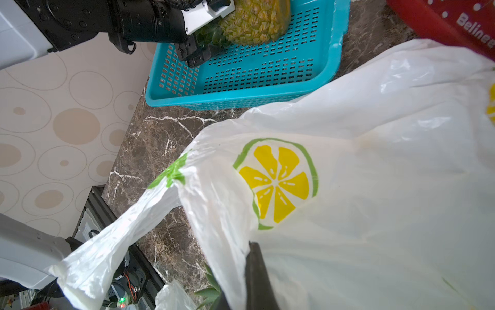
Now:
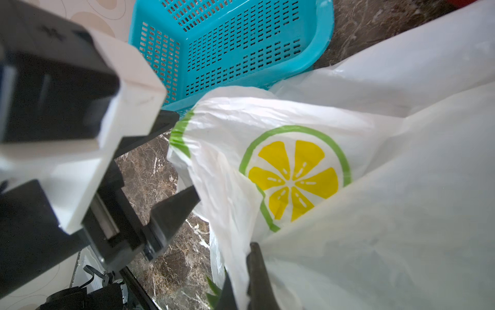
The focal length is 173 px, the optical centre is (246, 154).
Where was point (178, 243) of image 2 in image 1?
[182, 217]
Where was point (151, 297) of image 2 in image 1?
[152, 263]
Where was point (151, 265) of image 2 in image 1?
[154, 235]
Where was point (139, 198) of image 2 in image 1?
[147, 174]
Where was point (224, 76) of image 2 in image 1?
[242, 77]
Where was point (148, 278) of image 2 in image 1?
[150, 246]
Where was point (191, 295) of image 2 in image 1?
[191, 263]
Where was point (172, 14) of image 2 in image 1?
hidden
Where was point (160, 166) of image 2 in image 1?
[172, 148]
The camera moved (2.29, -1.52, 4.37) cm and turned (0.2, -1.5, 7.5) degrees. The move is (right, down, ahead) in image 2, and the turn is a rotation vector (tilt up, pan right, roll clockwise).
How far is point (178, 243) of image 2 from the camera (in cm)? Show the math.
Same point in image 1: (182, 217)
Lens distortion: small, but non-square pixels can throw off triangulation
Depth ≈ 34.2 cm
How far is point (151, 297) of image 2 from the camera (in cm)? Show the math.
Same point in image 1: (152, 263)
Lens distortion: small, but non-square pixels can throw off triangulation
Depth ≈ 36.4 cm
